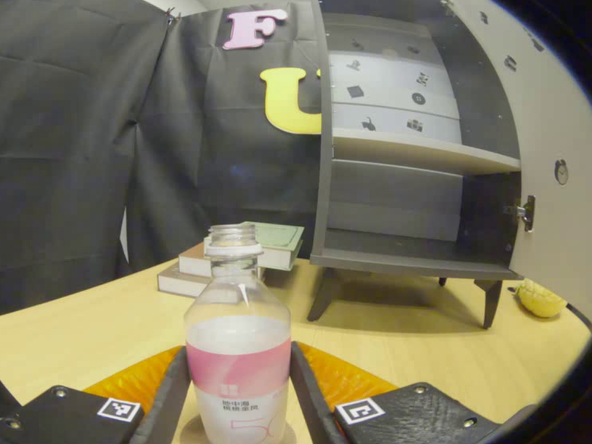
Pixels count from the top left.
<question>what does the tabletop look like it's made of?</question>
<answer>it looks like light-coloured wood or a wood-look laminate.</answer>
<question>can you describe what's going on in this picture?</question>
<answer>a gripper is holding an open bottle with a pink and white label over a light wood surface. behind it there's a stack of books and a dark cabinet with its door open and its shelves empty. black sheeting covers the background, with a pink letter and a yellow letter up on it.</answer>
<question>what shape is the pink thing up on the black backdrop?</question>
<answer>it's shaped like a capital letter f.</answer>
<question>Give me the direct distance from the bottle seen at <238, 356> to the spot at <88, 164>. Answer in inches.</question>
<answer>Just about 36.6 inches.</answer>
